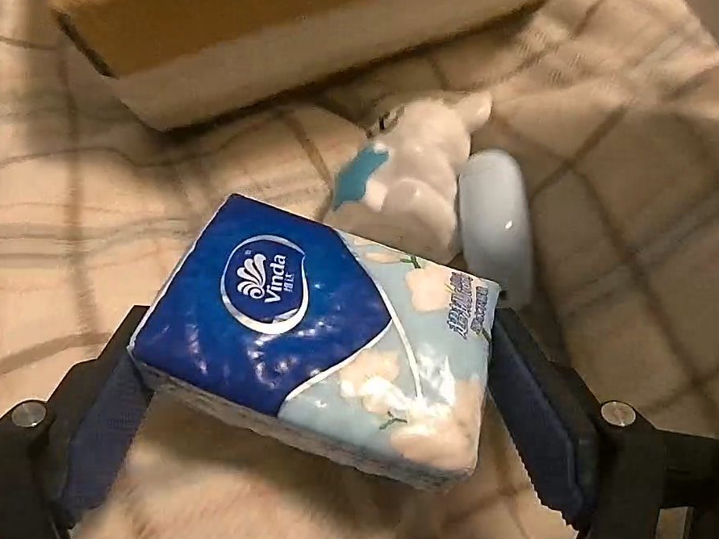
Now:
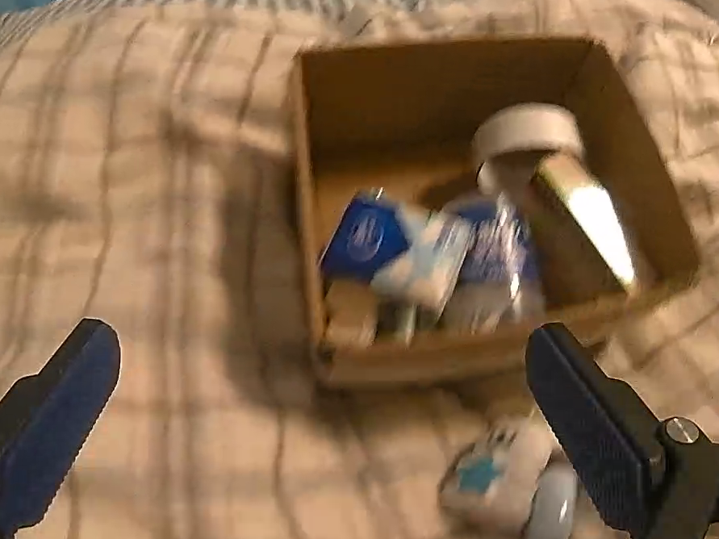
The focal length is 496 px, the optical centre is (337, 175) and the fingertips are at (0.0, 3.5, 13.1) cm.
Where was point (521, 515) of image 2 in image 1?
[438, 218]
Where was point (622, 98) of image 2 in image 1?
out of view
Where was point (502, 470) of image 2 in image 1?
[384, 157]
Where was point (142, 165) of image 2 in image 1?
out of view
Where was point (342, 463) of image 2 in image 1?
[172, 205]
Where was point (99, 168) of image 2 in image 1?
out of view
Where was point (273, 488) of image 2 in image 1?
[65, 245]
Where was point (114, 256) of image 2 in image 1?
out of view
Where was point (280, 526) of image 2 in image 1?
[64, 297]
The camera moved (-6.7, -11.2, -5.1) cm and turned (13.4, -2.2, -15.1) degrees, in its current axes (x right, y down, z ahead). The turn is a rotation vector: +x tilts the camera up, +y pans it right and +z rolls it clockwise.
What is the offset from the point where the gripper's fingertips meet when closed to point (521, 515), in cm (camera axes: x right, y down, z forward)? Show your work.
Same point in image 1: (438, 218)
Lens distortion: too large to triangulate
Estimated depth ≈ 19.5 cm
Right of the camera ≈ 9.3 cm
Down from the camera ≈ 17.2 cm
From the fingertips = (right, down, depth) - fingertips = (9.3, 17.2, 19.5) - (0.0, 3.5, 13.1) = (9.3, 13.7, 6.4) cm
Would closing now pinch that exact spot? no
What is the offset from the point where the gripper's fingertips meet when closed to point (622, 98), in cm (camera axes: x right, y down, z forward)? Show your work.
Same point in image 1: out of view, so can't triangulate
Estimated depth ≈ 28.9 cm
Right of the camera ≈ 19.0 cm
Down from the camera ≈ -5.2 cm
From the fingertips = (right, down, depth) - fingertips = (19.0, -5.2, 28.9) - (0.0, 3.5, 13.1) = (19.0, -8.7, 15.8) cm
Would closing now pinch that exact spot? no
